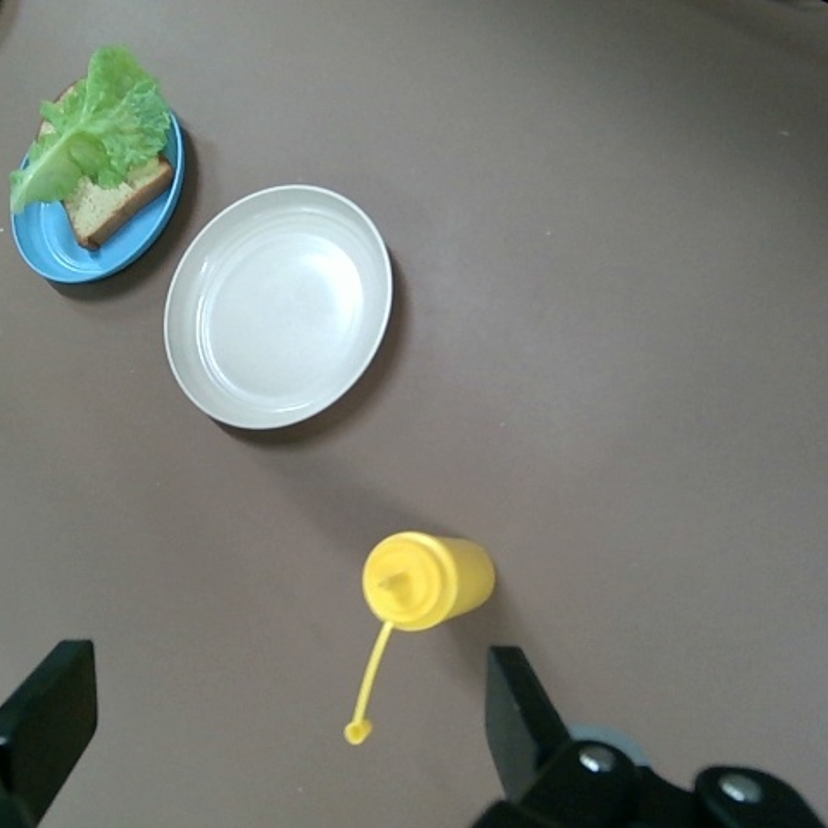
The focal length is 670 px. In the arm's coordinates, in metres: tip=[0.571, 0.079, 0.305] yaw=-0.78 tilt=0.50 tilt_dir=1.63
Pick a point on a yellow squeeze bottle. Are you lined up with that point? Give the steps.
Yellow squeeze bottle: at (423, 578)
Where the gripper would land: (451, 608)
Gap right in the picture ≈ -0.009 m
Gap up in the picture ≈ 0.015 m
Picture right, in the arm's axes = (cos(yaw), sin(yaw)) = (cos(-0.78), sin(-0.78)) = (0.711, -0.703)
Picture up, in the arm's axes = (-sin(yaw), cos(yaw)) = (0.703, 0.711)
Move = gap right × picture right + gap up × picture up = -0.009 × (0.711, -0.703) + 0.015 × (0.703, 0.711) = (0.004, 0.017) m
Target = tip + move = (0.571, 0.079) + (0.004, 0.017) = (0.575, 0.096) m
Distance to move = √(0.004² + 0.017²) = 0.017 m
Lined up (within 0.02 m)? 0.017 < 0.02, so yes
